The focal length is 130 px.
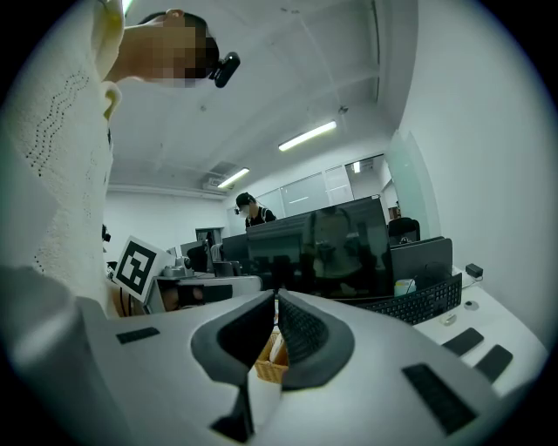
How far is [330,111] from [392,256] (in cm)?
326.5

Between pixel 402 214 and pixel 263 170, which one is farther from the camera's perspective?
pixel 263 170

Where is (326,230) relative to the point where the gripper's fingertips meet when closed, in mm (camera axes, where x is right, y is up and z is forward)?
(183, 32, 369)

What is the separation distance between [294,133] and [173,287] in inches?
143.01

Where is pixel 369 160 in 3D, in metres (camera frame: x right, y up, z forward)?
(1.967, 1.410, 2.390)

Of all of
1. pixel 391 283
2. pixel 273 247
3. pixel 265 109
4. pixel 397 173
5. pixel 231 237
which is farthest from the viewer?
pixel 265 109

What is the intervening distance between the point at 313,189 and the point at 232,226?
296.5cm

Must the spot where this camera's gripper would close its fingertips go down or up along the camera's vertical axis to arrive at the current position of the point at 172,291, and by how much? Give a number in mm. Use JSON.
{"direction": "down", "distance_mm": 30}

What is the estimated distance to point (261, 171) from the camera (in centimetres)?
364.7

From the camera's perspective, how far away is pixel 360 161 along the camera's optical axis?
7.956 feet

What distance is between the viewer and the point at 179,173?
10.606ft

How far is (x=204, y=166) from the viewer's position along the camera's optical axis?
3351 mm

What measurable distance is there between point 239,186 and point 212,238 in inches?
77.81

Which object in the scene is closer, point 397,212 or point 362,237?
point 362,237

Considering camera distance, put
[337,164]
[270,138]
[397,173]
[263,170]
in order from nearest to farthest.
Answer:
[397,173]
[337,164]
[270,138]
[263,170]

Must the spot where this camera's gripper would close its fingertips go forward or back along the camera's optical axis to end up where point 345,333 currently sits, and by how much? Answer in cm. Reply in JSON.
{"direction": "back", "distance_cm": 6.2}

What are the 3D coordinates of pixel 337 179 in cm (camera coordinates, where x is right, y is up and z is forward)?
(128.8, 101.4, 267.9)

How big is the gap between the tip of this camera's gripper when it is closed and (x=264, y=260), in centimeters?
52.4

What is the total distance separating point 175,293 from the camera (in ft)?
0.418

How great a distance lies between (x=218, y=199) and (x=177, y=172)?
1693 millimetres

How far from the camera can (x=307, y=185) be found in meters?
3.036

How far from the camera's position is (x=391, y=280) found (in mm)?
340

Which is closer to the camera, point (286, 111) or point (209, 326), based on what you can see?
point (209, 326)

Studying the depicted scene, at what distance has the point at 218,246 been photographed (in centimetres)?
241.6

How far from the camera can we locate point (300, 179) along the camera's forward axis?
10.148 ft

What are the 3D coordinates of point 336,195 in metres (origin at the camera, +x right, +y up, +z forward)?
(1.258, 0.642, 2.709)

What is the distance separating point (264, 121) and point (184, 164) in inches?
94.51
